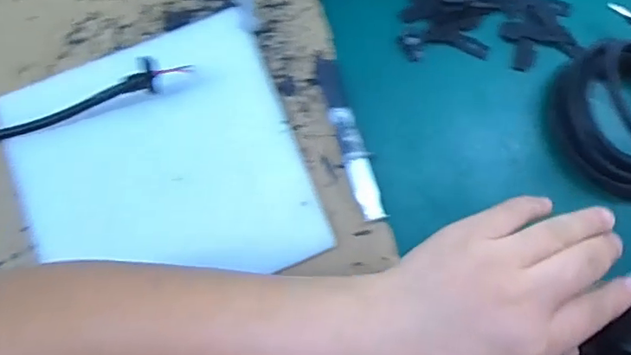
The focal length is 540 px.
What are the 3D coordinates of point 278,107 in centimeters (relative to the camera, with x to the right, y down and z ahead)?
(-2.8, -5.4, 41.4)

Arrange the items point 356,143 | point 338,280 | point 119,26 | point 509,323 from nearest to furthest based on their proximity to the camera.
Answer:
point 509,323 < point 338,280 < point 356,143 < point 119,26

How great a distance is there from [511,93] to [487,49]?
0.131 ft

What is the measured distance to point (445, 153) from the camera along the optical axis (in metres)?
0.42

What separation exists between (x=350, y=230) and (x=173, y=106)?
0.16m

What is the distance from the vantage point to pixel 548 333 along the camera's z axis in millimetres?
246

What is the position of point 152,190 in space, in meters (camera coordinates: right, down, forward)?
(-0.121, 0.009, 0.418)

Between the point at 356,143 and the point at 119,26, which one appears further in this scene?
the point at 119,26

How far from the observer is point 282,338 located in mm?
274

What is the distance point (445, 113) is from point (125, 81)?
0.24 m

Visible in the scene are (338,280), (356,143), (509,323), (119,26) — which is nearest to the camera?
(509,323)

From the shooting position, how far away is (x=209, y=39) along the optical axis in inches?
16.04

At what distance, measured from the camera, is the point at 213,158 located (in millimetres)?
417

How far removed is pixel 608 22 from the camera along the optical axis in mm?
417

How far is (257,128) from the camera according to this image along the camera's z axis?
1.355 ft

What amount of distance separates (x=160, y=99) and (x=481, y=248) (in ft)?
0.83

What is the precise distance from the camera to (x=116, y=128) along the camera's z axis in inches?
16.01

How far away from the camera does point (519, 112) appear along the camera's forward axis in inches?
16.56

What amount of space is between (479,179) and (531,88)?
85mm

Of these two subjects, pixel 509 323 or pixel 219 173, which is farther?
pixel 219 173

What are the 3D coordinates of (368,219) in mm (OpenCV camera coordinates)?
(39, 30, 398)

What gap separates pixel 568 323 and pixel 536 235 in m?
0.04

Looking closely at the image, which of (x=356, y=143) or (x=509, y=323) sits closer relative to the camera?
(x=509, y=323)
